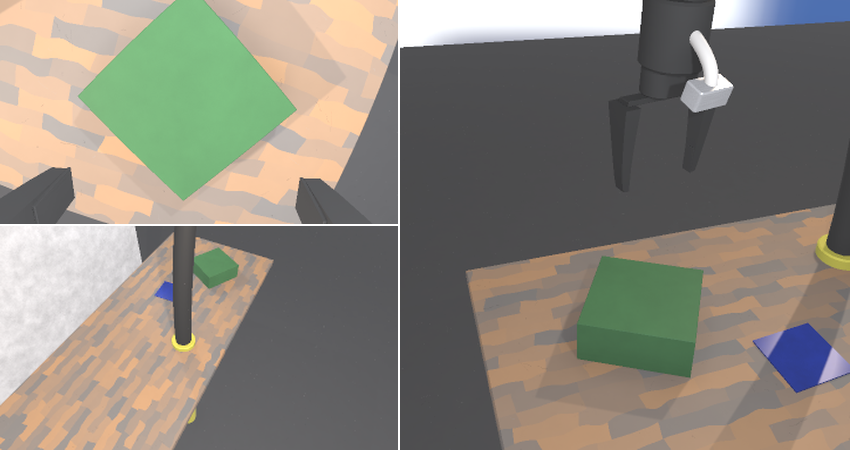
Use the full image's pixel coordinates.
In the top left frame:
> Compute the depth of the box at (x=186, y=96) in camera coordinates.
326 millimeters
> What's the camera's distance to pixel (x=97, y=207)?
443 millimeters
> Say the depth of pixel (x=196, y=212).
442 millimeters
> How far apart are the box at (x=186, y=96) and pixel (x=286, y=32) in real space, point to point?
143 millimeters
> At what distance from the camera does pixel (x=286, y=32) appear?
373 millimeters
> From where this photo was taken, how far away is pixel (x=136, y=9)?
369 millimeters
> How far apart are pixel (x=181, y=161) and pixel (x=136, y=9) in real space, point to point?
176 millimeters
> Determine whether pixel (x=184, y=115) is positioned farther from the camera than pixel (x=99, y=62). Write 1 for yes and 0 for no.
0
